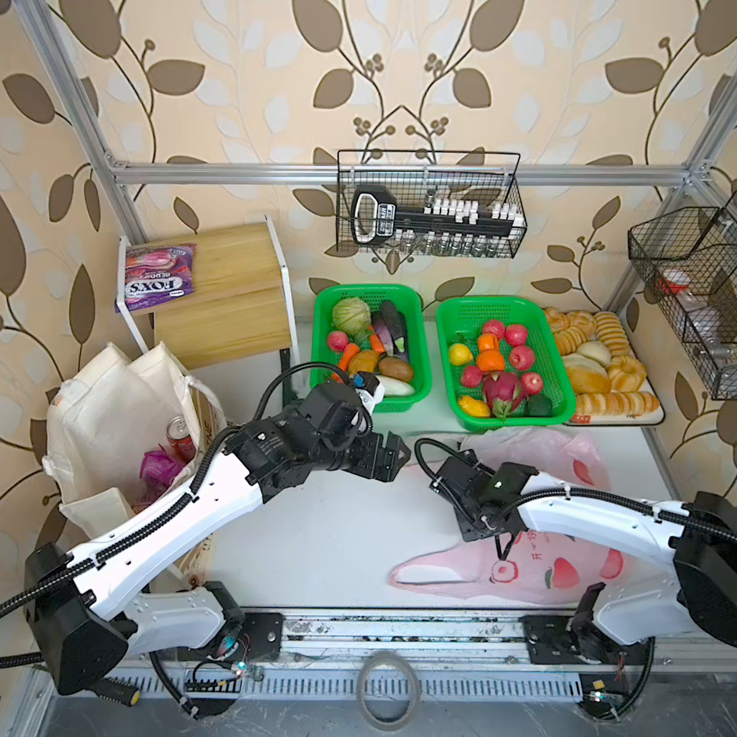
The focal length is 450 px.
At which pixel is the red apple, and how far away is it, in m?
(522, 358), 1.069 m
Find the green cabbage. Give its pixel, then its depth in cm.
(352, 314), 111.7 cm
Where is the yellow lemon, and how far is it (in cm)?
(459, 354), 109.1 cm
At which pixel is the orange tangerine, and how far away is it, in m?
(491, 360), 1.062 m
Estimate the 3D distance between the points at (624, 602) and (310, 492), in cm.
56.6
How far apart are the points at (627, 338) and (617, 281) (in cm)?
14.9
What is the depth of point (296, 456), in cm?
50.6
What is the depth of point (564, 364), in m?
1.046
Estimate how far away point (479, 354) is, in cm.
108.0
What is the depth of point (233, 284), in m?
0.828
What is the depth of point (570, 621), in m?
0.753
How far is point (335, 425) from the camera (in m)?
0.553
